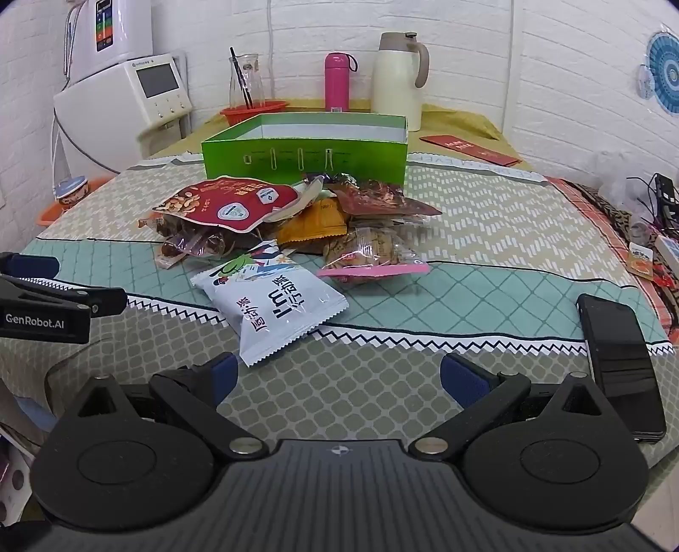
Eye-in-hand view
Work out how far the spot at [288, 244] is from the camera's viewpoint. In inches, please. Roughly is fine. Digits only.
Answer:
11
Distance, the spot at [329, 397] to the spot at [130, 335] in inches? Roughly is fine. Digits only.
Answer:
6
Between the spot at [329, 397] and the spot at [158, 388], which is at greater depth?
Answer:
spot at [329, 397]
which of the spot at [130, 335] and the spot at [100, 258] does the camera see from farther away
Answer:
spot at [100, 258]
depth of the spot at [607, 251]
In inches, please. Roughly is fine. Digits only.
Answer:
11
